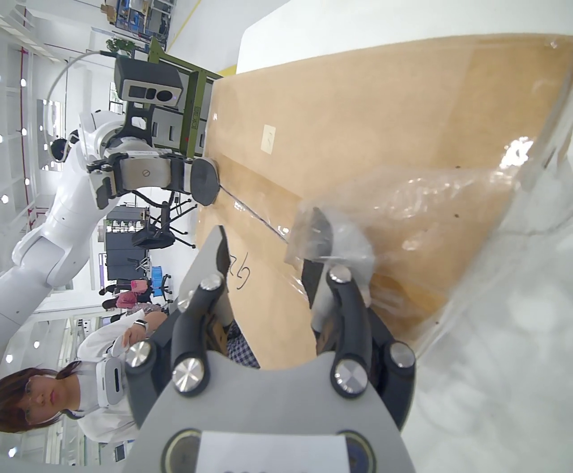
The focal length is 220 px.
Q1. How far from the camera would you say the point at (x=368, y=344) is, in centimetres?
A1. Roughly 7 cm from the viewpoint.

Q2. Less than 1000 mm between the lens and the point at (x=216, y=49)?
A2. No

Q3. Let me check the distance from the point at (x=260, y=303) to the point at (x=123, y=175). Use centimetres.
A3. Around 21 cm, point to point.

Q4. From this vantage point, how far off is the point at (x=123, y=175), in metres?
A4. About 0.24 m.

